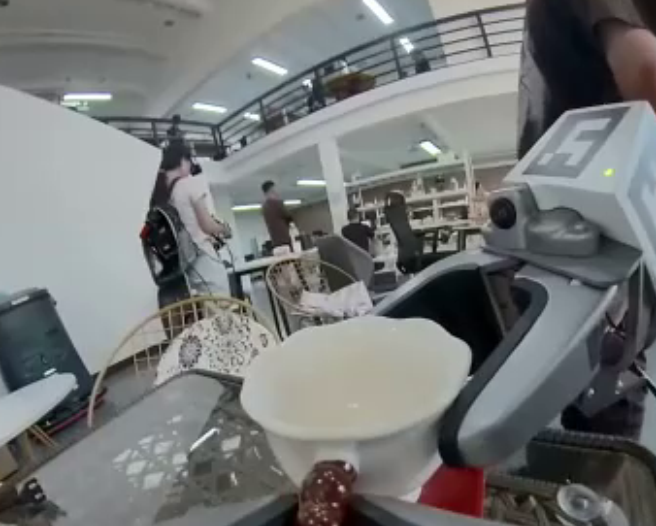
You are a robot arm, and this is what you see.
<question>How far from the surface at [119, 375] is the surface at [466, 177]?</question>
<answer>4.66 m.</answer>
<question>The surface at [565, 247] from the surface at [193, 183], distance?</question>
<answer>1.77 m.</answer>
<question>Work out how far the surface at [119, 375] is from the camera's viewpoint.</question>
<answer>2.33 m.</answer>
<question>How much more distant from the viewpoint is the surface at [193, 183] than the surface at [544, 493]?</question>
<answer>1.47 m.</answer>
<question>What's the z-distance of the surface at [466, 177] from the camera?</question>
<answer>3.78 m.</answer>
